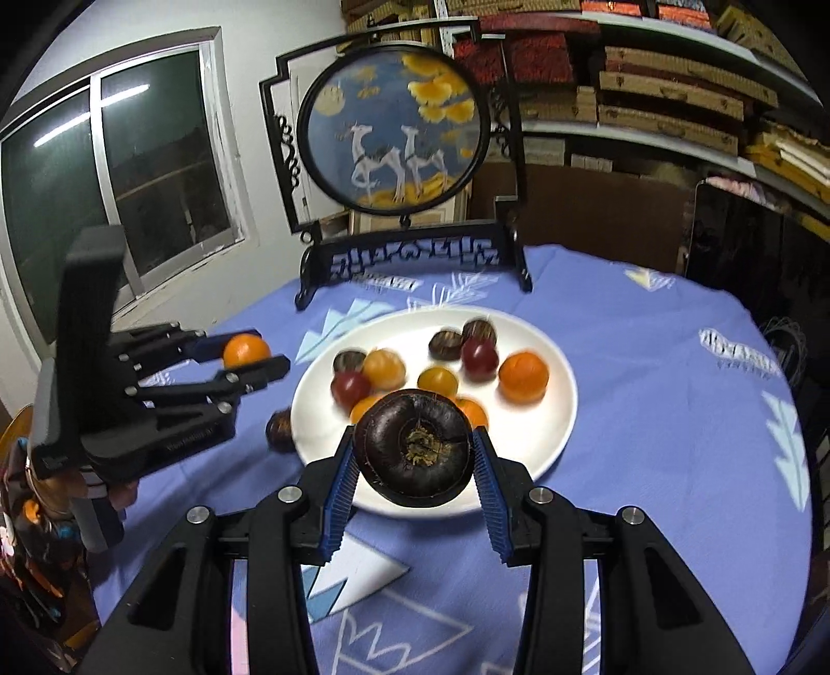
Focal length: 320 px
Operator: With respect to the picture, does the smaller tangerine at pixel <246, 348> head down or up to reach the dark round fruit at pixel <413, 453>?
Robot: down
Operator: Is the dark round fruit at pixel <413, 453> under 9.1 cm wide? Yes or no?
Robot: Yes
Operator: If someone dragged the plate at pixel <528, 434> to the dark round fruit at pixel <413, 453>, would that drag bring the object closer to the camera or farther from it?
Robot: closer
